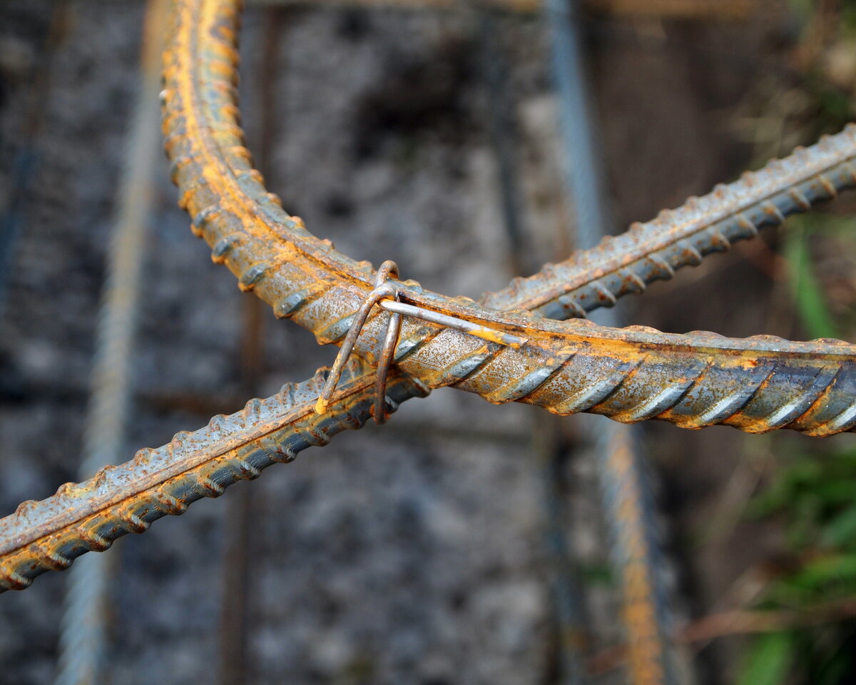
Operator: The twisted wire tie length? Tell me briefly.
Robot: About 33 mm, I think.
Operator: I'd like to know the width of the twisted wire tie. Tell me briefly.
Robot: It measures about 22 mm.
Operator: How far from the camera would you say the twisted wire tie is? Tell me briefly.
Robot: Depth: 178 mm.
